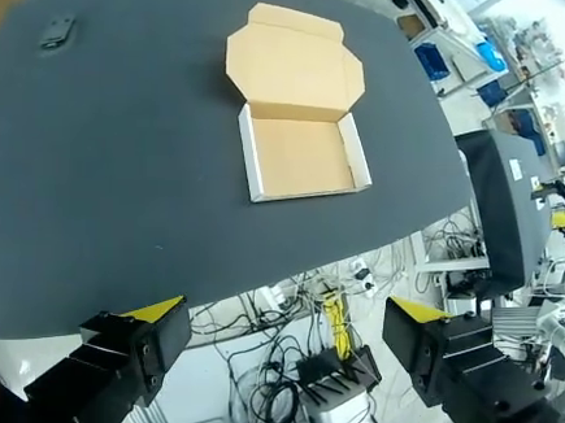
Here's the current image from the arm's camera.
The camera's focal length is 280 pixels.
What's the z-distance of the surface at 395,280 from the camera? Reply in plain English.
The depth is 1.47 m.
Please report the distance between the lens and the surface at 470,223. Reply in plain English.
About 1.99 m from the camera.
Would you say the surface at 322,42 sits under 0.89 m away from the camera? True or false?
True.
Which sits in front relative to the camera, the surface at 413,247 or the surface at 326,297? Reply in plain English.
Going with the surface at 326,297.
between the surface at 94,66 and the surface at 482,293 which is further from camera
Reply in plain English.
The surface at 482,293 is farther.
